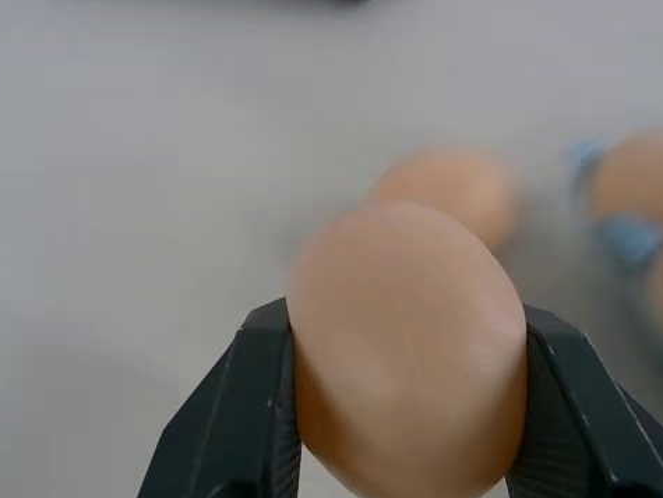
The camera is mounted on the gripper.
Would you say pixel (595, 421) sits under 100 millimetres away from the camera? Yes
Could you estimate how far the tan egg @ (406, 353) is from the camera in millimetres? 72 millimetres
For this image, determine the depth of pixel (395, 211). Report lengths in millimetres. 91 millimetres
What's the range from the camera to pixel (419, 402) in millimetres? 70 millimetres
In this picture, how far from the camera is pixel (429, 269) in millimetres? 79 millimetres
